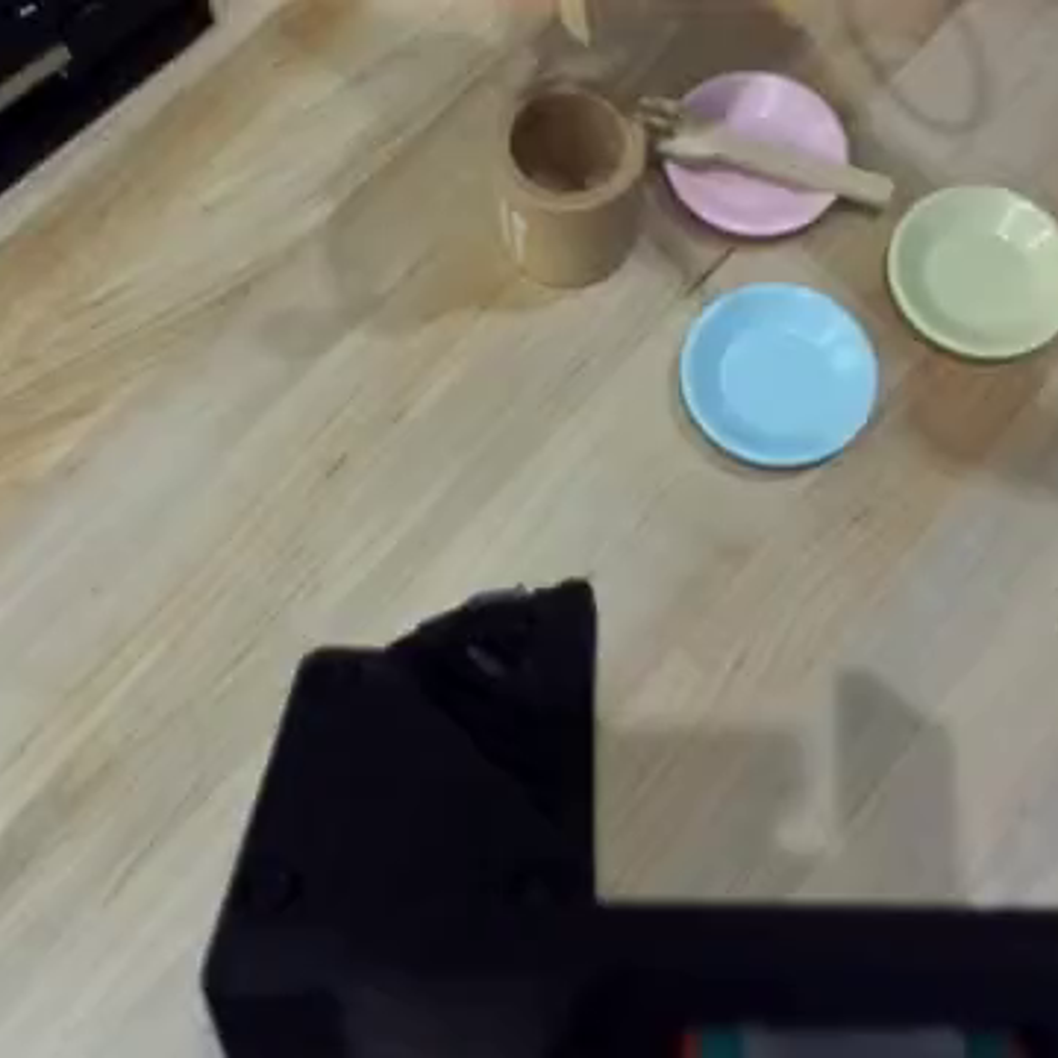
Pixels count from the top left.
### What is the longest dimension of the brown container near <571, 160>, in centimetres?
I'd say 7.5 cm.

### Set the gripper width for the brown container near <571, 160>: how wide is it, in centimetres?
About 5.2 cm across.

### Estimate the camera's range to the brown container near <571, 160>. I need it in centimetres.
Depth: 42.8 cm.

